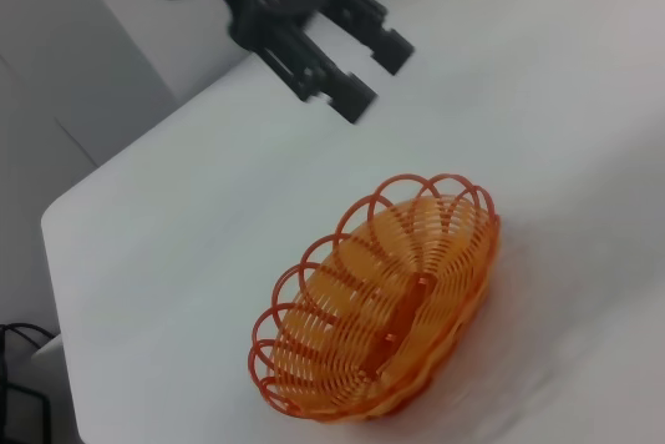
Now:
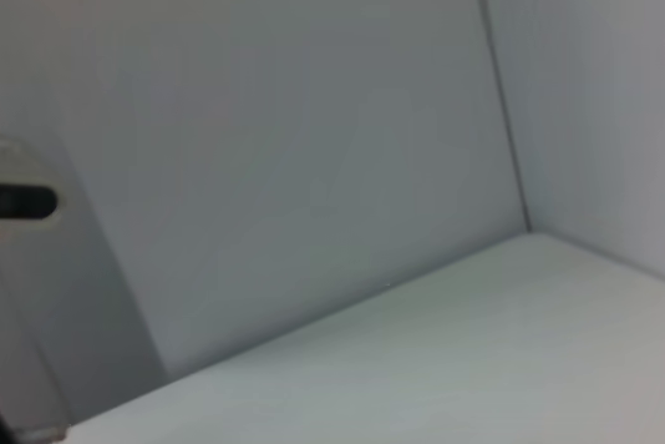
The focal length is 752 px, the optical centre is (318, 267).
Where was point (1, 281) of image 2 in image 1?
[4, 68]
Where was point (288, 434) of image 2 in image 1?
[281, 126]
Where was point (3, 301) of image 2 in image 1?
[11, 86]
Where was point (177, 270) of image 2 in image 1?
[154, 18]
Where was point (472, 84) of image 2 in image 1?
out of view
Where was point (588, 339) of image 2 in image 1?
out of view
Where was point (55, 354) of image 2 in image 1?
[70, 125]
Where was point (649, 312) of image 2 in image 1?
out of view
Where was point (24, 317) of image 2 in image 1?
[33, 97]
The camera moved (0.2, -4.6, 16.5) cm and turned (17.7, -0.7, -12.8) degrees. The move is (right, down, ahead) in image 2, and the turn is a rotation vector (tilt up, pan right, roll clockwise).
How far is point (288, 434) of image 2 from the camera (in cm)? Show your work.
Match in image 1: (281, 126)
Lens distortion: small
Corrected for the turn = (281, 126) rotated by (-17.7, 0.7, 12.8) degrees = (296, 355)
Shift in y = 355 - 434 = -79 px
Pixels from centre = 355 - 267 = 88 px
Depth = (focal length · move down - pixels from centre · move ahead) / shift = (752 · (-4.6) - 88 · 16.5) / (-79) = (-3459.2 - 1452) / (-79) = -4911.2 / (-79) = 62.2 cm
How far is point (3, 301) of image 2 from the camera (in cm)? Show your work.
Match in image 1: (11, 86)
Lens distortion: small
Corrected for the turn = (11, 86) rotated by (-17.7, 0.7, 12.8) degrees = (53, 261)
Shift in x = 53 - 3 = 50 px
Pixels from centre = 53 - 318 = -265 px
Depth = (focal length · move right - pixels from centre · move ahead) / shift = (752 · 0.2 - (-265) · 16.5) / 50 = (150.4 - (-4372.5)) / 50 = 4522.9 / 50 = 90.5 cm
